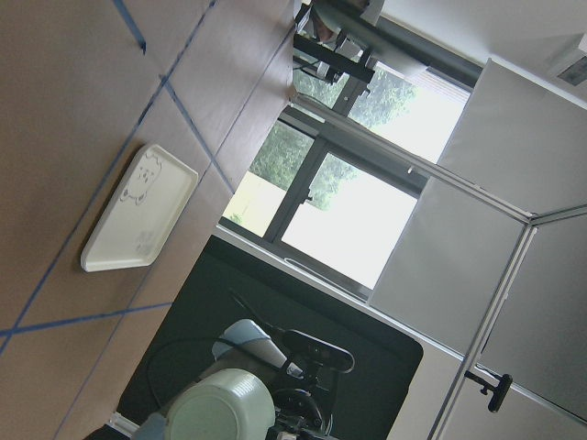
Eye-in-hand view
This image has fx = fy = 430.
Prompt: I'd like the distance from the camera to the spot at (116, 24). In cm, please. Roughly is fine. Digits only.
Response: 46

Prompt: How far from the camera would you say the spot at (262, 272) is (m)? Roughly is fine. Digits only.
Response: 2.11

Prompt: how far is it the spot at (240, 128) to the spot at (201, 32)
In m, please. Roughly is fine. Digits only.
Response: 0.46

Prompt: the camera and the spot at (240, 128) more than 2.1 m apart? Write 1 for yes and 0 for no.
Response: 0

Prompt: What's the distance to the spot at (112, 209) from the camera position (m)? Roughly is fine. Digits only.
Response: 0.65

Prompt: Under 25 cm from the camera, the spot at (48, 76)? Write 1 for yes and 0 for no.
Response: 0

